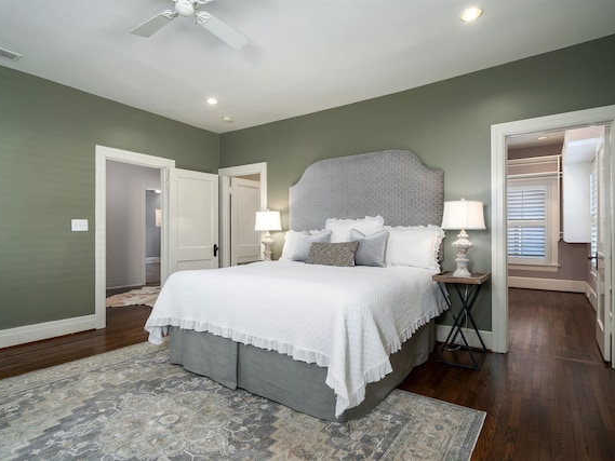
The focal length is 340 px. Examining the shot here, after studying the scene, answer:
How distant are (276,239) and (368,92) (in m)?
2.33

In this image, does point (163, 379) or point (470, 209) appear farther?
point (470, 209)

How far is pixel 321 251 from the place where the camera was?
3.53m

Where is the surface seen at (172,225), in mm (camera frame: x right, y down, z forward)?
(-1877, -75, 4727)

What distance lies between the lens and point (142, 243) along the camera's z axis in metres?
7.09

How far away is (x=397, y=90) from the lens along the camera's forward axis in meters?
3.89

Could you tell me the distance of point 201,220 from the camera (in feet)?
16.9

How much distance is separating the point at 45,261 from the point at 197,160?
2458 mm

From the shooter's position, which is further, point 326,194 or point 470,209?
point 326,194

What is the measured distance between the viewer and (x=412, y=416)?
6.82 feet

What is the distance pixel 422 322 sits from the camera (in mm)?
2742

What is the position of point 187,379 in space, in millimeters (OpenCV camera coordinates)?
(-918, 1142, 2606)

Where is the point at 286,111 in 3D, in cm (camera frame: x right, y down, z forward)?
(-28, -161, 462)

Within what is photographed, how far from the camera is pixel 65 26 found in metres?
2.67

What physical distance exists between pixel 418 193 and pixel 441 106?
37.6 inches

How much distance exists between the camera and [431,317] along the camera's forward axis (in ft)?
9.86

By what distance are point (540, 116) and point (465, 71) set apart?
84 cm

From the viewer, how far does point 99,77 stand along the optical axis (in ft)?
11.7

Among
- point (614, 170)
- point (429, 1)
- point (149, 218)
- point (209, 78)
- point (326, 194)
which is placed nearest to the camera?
point (429, 1)

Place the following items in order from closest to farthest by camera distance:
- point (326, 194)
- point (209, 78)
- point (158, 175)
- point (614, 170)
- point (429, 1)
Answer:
point (429, 1)
point (614, 170)
point (209, 78)
point (326, 194)
point (158, 175)

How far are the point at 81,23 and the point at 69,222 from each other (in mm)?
2155

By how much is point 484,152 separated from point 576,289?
4543mm

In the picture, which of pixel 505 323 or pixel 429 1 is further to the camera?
pixel 505 323
